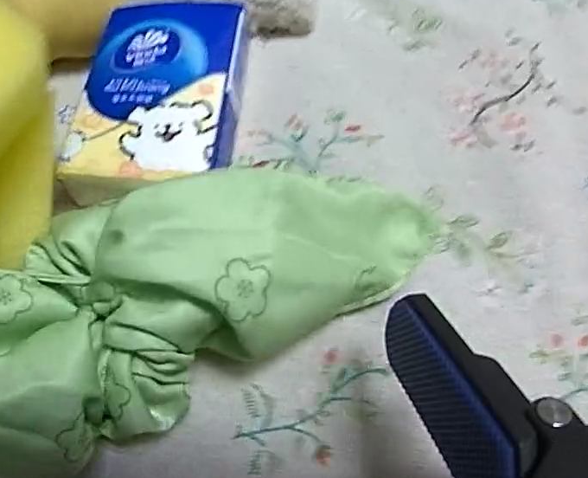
Measured from the camera, point 235,477 is 13.5 centimetres away.
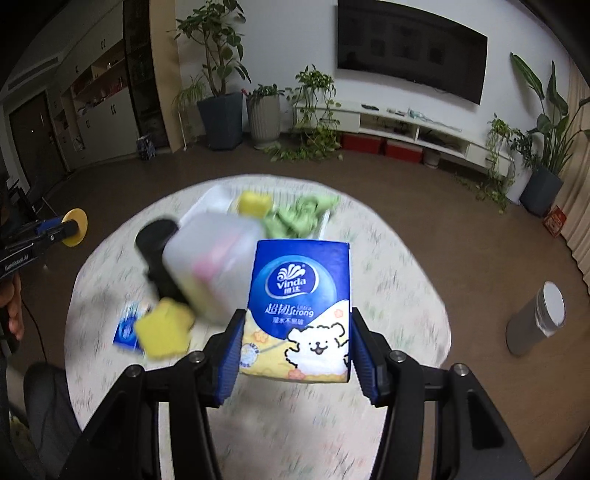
Measured from the camera, point 312,108 is 146.3 centimetres away.
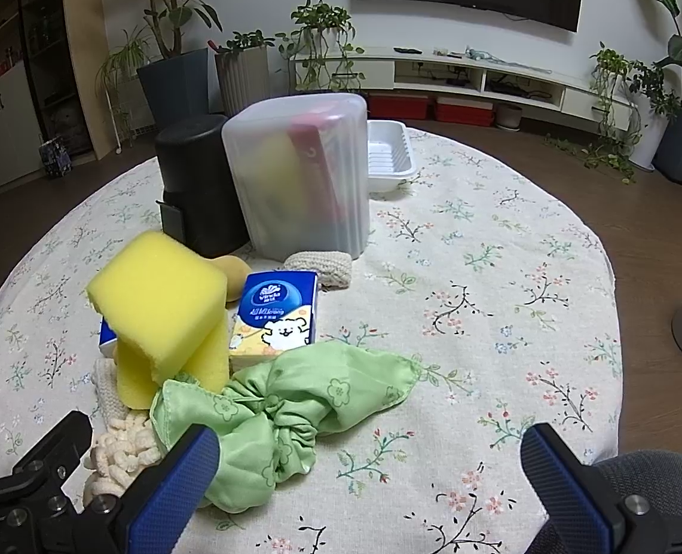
Measured from the camera, point 61,381 is 22.2 centimetres away.
